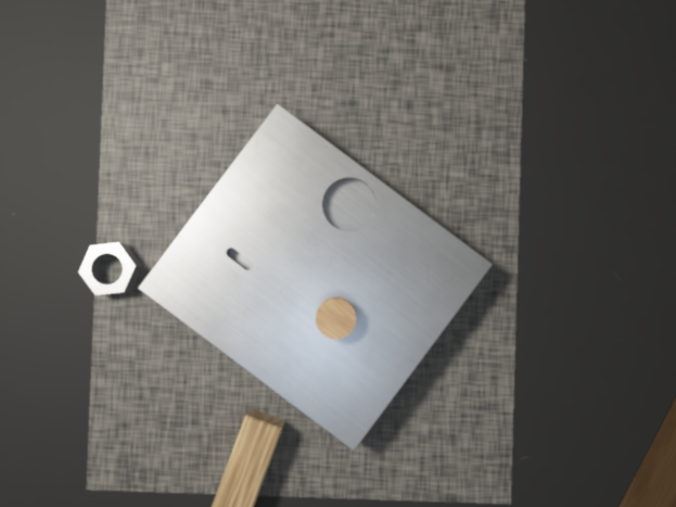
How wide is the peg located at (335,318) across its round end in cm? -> 3 cm
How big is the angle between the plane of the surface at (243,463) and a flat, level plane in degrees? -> 0°
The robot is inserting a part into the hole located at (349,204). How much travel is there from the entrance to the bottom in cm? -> 1 cm
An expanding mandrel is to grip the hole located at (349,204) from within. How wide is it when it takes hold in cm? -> 4 cm
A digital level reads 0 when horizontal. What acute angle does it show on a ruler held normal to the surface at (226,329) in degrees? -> 90°
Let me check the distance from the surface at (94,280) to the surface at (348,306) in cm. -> 20 cm
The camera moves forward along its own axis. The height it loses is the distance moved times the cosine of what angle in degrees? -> 1°
